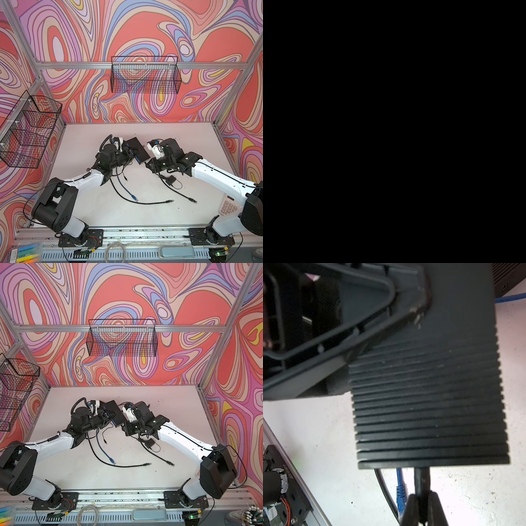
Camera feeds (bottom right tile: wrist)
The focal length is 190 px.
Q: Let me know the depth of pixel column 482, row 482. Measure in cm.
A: Approx. 21.8 centimeters
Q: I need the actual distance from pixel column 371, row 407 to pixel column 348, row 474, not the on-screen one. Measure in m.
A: Approx. 0.303 meters
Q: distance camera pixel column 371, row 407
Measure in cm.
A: Approx. 8.2 centimeters
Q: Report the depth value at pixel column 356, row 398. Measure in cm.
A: Approx. 8.4 centimeters
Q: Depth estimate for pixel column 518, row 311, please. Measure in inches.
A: Approx. 8.9 inches
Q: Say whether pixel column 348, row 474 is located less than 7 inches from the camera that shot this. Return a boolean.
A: False
